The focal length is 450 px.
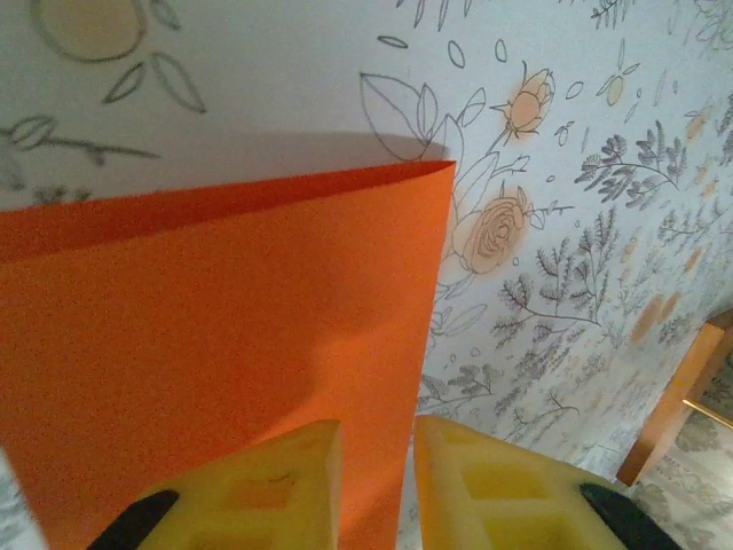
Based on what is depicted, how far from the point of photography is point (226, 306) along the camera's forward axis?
76 mm

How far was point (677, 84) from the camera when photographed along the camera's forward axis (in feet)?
0.577

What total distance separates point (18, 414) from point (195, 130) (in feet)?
0.168

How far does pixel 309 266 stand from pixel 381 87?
1.60 inches

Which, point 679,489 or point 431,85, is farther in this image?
point 679,489

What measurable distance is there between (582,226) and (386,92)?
119 millimetres

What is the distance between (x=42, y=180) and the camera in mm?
63

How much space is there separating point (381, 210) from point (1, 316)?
6.1 cm

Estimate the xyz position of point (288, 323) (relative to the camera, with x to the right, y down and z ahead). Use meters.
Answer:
(-0.016, 0.009, 0.085)

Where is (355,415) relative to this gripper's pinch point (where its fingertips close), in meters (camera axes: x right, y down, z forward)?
(-0.006, 0.003, 0.025)

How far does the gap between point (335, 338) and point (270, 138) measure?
0.139ft

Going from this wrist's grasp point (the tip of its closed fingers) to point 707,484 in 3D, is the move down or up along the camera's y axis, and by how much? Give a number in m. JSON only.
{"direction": "down", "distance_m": 0.257}

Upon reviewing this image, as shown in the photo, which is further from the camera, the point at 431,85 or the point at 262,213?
the point at 431,85

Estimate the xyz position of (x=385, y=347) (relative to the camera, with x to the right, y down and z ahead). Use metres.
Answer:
(0.004, 0.017, 0.108)

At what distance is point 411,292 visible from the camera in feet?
0.338

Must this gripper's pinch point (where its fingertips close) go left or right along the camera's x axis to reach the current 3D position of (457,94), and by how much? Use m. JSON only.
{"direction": "right", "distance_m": 0.019}

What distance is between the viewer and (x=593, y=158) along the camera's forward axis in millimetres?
159

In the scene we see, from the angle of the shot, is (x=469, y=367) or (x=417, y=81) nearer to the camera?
(x=417, y=81)

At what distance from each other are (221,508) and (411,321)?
60mm

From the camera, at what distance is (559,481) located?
64mm

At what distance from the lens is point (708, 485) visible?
24.26 inches

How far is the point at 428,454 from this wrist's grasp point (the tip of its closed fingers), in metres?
0.021

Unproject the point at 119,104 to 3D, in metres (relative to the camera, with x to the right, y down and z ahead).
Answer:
(-0.037, -0.025, 0.065)

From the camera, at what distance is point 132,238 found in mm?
64

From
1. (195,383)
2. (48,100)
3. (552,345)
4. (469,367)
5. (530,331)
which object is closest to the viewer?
(48,100)

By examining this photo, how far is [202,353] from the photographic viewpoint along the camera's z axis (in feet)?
0.257

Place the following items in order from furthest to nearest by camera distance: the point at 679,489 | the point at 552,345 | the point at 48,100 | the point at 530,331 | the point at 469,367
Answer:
the point at 679,489
the point at 552,345
the point at 530,331
the point at 469,367
the point at 48,100
